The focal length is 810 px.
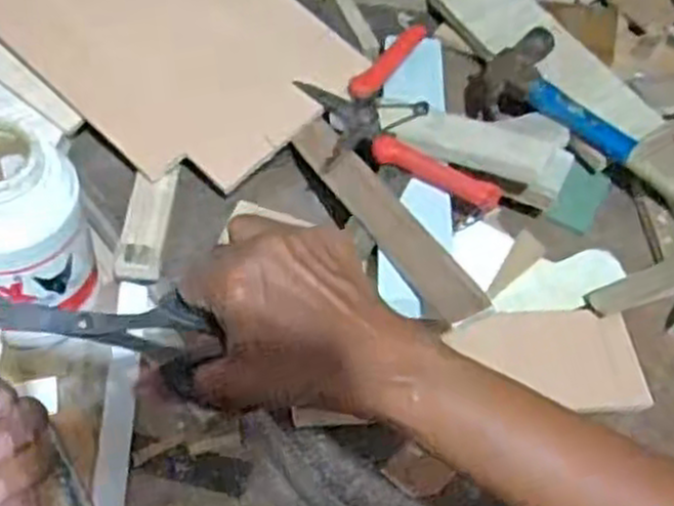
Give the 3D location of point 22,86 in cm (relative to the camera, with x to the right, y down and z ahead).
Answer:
(-25.2, -13.3, 64.4)

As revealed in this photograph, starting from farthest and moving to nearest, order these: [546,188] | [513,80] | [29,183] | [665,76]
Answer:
[665,76]
[513,80]
[546,188]
[29,183]

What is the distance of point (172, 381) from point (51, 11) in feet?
1.40

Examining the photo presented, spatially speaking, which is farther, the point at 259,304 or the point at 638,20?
the point at 638,20

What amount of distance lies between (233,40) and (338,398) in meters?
0.41

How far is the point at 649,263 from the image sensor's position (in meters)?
0.62

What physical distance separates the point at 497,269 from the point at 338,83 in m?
0.19

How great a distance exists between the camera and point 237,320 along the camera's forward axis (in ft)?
1.09

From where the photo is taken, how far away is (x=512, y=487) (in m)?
0.33

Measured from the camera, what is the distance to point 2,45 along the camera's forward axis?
654mm

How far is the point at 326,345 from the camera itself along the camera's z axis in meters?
0.33

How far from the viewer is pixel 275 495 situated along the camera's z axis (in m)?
0.54

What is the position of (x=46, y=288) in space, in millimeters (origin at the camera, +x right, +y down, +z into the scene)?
(-195, 24, 536)

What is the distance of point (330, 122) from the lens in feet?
2.06

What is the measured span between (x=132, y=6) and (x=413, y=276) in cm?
34.2

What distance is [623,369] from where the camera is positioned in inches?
22.06

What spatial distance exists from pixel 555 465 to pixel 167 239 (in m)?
0.34

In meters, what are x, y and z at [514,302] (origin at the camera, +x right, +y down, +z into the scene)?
(0.129, 0.036, 0.593)

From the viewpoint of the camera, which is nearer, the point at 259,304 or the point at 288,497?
the point at 259,304

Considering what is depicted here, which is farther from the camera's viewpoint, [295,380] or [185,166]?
[185,166]

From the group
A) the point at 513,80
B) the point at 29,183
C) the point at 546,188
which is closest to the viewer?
the point at 29,183

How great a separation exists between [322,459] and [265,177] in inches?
9.58

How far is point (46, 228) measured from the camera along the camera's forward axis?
0.51m
